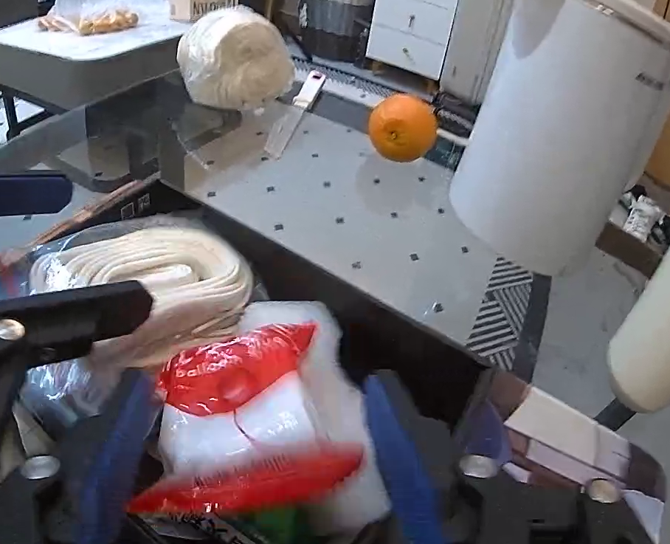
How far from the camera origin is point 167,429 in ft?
0.411

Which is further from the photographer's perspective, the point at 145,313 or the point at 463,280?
the point at 463,280

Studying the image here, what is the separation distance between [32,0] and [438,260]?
1.960m

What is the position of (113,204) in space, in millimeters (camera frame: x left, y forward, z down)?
(99, 186, -31)

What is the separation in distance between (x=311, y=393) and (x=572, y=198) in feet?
0.869

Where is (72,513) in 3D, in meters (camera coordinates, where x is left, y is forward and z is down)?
(0.042, 0.059, 0.041)

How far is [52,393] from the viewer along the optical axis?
0.122 m

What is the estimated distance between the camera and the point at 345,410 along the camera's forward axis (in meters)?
0.154

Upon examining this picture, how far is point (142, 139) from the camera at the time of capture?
1.237 ft

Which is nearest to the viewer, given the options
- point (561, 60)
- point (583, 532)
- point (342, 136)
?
point (583, 532)

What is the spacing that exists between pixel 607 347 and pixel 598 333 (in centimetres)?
1.4

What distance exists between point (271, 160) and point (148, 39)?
29.36 inches

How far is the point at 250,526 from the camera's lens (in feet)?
0.480

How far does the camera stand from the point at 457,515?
0.072 metres

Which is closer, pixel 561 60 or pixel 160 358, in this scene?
pixel 160 358

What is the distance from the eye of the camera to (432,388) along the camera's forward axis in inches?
7.04

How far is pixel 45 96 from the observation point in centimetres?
87.1

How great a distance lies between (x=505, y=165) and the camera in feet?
1.076

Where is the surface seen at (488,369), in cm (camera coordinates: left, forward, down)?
(-5.9, 16.3, 3.6)

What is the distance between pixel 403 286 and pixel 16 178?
0.238m

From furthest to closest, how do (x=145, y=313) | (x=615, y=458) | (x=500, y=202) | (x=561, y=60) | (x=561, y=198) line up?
(x=500, y=202) → (x=561, y=198) → (x=561, y=60) → (x=615, y=458) → (x=145, y=313)

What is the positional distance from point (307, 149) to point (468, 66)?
1.573 m

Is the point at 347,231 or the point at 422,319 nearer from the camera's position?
the point at 422,319
